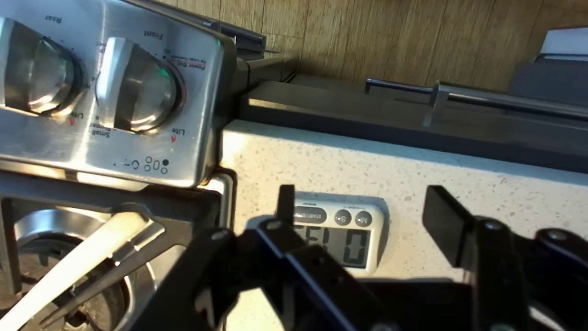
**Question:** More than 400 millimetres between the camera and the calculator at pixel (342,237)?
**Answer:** nope

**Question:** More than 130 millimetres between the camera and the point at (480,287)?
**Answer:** nope

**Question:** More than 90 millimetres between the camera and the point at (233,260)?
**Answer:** yep

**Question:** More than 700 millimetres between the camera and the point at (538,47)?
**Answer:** yep

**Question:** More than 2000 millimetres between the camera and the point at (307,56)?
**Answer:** nope

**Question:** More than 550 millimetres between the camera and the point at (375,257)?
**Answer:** nope

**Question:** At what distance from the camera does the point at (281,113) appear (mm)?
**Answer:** roughly 273 millimetres

